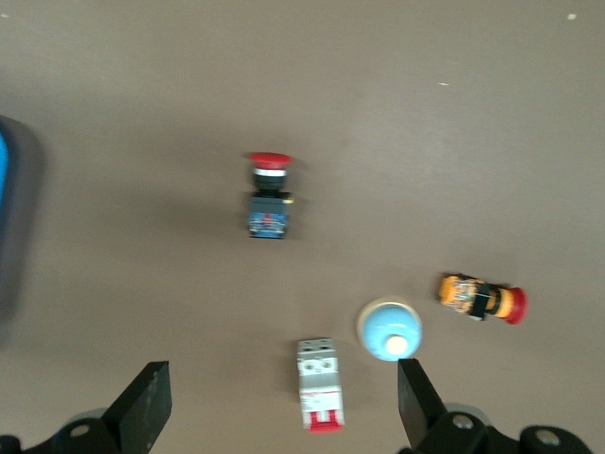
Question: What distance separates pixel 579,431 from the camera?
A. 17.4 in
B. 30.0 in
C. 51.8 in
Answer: A

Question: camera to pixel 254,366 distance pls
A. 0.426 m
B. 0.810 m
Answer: A

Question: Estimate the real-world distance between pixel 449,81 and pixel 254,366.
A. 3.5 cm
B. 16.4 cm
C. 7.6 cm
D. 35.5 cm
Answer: D

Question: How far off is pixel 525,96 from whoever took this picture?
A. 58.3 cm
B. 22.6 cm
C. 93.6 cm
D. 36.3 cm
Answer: D

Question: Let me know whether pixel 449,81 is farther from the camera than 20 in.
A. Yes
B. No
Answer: B

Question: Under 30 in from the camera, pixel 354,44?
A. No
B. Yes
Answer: B

